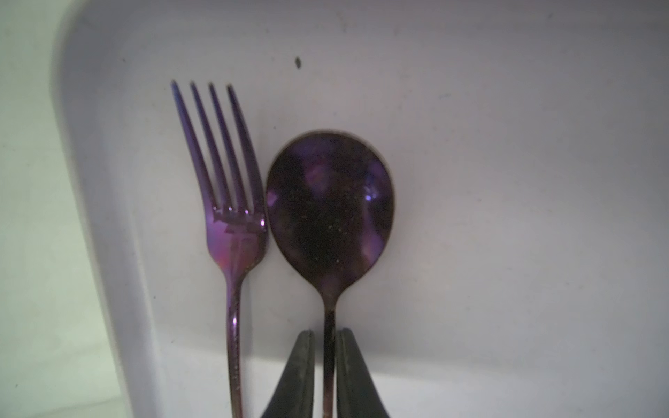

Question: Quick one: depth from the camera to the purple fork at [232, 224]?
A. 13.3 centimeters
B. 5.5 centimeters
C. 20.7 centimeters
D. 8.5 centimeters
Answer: D. 8.5 centimeters

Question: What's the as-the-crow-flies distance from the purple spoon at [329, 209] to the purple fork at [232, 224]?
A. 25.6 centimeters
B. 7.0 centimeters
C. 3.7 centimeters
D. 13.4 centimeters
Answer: C. 3.7 centimeters

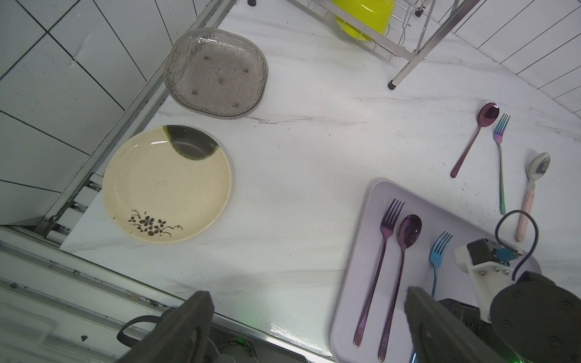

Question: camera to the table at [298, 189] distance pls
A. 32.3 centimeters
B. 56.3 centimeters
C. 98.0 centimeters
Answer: A. 32.3 centimeters

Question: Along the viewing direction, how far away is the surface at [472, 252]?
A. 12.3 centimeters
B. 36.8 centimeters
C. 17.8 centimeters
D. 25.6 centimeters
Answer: D. 25.6 centimeters

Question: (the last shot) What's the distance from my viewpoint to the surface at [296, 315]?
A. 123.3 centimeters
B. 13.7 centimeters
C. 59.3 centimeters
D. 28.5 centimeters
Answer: D. 28.5 centimeters

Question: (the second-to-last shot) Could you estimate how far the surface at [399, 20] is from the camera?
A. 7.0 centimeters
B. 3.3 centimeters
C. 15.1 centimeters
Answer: A. 7.0 centimeters

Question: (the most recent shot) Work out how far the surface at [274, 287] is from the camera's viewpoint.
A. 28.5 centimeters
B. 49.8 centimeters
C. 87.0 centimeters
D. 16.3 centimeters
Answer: A. 28.5 centimeters

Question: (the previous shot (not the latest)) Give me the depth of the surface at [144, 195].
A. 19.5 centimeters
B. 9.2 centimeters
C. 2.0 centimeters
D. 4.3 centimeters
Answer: B. 9.2 centimeters

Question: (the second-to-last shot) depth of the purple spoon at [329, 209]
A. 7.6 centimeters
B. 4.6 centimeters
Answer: A. 7.6 centimeters

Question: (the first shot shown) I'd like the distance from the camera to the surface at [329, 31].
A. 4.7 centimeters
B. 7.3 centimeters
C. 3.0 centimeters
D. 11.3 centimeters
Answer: B. 7.3 centimeters

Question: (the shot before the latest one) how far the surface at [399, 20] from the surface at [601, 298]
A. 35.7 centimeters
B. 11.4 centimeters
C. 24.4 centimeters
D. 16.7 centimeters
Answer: B. 11.4 centimeters

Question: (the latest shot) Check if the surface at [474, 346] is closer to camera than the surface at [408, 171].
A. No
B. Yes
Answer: B. Yes

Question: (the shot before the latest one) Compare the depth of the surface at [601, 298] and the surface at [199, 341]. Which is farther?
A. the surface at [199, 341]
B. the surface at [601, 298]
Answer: A. the surface at [199, 341]

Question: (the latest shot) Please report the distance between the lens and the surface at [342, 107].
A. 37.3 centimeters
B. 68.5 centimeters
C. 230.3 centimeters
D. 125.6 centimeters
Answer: A. 37.3 centimeters

